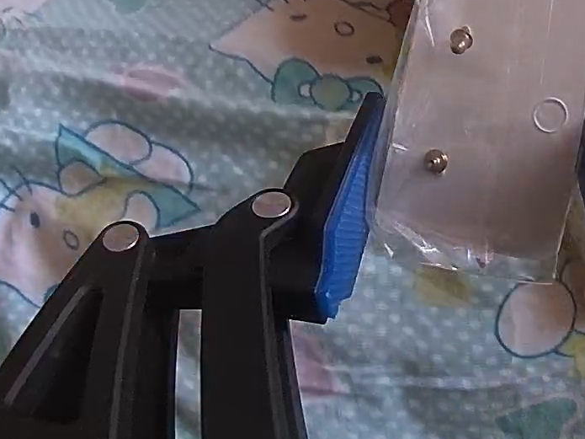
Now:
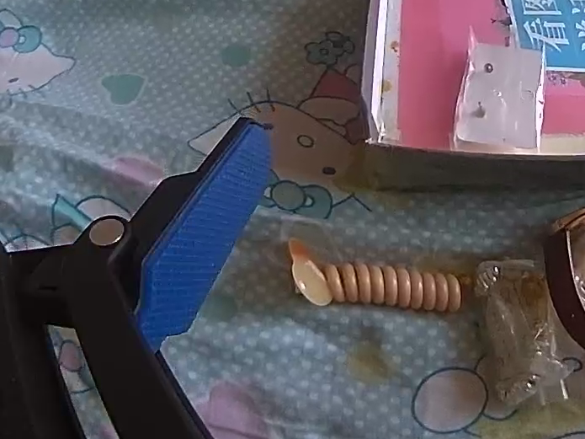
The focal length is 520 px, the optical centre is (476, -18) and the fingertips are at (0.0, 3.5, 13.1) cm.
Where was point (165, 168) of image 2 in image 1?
[183, 77]
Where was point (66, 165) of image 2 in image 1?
[69, 89]
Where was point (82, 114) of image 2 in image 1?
[84, 30]
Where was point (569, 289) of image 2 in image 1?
out of view
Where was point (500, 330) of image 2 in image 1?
out of view
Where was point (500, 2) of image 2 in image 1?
out of view
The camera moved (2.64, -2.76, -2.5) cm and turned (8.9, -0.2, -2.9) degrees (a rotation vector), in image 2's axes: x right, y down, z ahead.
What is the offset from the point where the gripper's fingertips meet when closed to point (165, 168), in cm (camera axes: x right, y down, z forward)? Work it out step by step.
Same point in image 1: (183, 77)
Lens distortion: too large to triangulate
Estimated depth ≈ 20.2 cm
Right of the camera ≈ -14.7 cm
Down from the camera ≈ 8.8 cm
From the fingertips = (right, down, depth) - fingertips = (-14.7, 8.8, 20.2) - (0.0, 3.5, 13.1) = (-14.7, 5.3, 7.1) cm
Would the fingertips close on that exact spot? no
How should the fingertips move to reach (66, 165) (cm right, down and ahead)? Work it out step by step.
Same point in image 1: (69, 89)
Lens distortion: too large to triangulate
Estimated depth ≈ 17.9 cm
Right of the camera ≈ -19.6 cm
Down from the camera ≈ 8.8 cm
From the fingertips = (right, down, depth) - fingertips = (-19.6, 8.8, 17.9) - (0.0, 3.5, 13.1) = (-19.6, 5.3, 4.8) cm
Would the fingertips close on that exact spot? no
